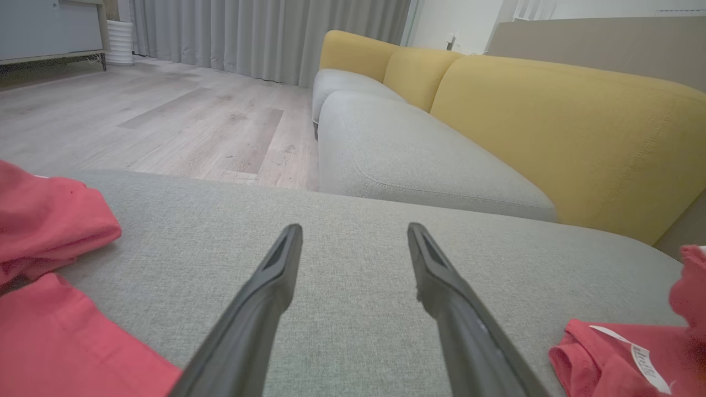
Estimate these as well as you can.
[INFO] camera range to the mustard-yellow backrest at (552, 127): 77.4 cm
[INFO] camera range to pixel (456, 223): 37.5 cm
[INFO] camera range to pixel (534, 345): 20.9 cm
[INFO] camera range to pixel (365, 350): 18.0 cm
